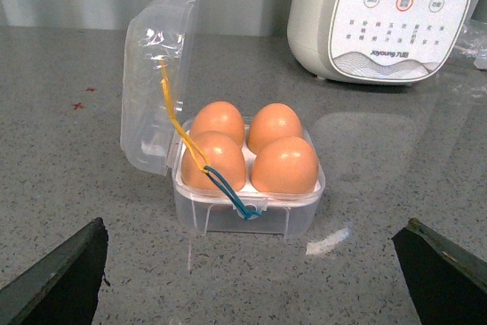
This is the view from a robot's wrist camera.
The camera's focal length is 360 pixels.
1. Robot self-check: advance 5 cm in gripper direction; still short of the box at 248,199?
Yep.
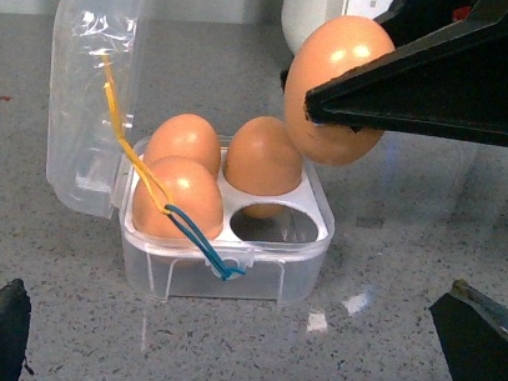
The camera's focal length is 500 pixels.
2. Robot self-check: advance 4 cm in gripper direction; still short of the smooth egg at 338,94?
Yep.
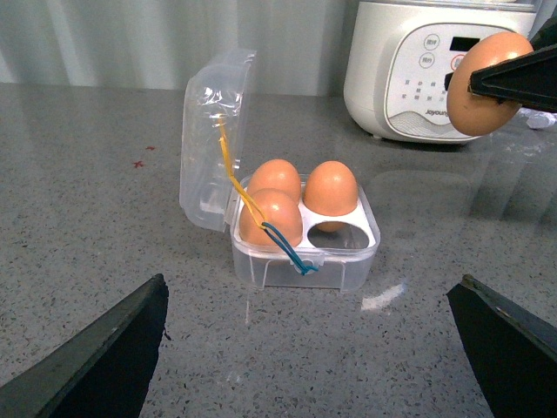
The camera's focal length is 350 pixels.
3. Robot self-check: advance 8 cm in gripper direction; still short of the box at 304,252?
Yep.
